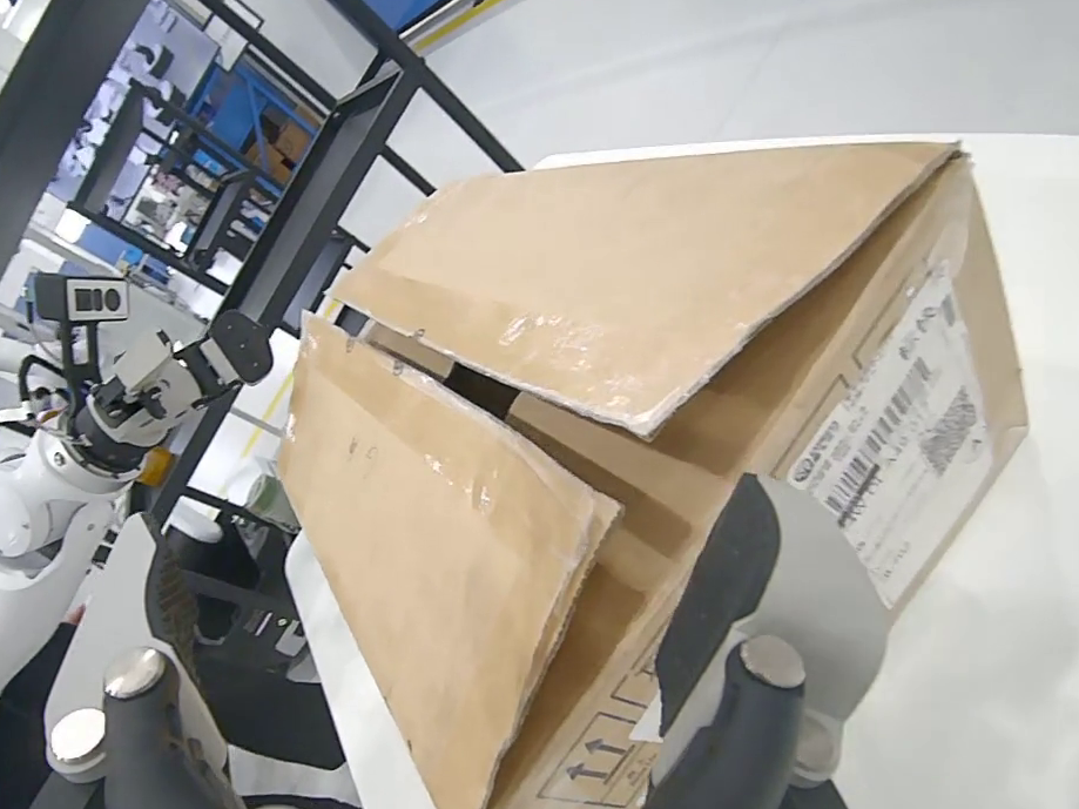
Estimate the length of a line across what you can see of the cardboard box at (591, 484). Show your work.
True size ≈ 31.3 cm
Endpoints: (316, 550), (1021, 383)
Size in pixels = sqrt((1021 - 316)^2 + (550 - 383)^2) = 725 px
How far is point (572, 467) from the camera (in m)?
0.200
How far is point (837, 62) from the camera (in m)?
1.154
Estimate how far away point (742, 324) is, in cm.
14.4
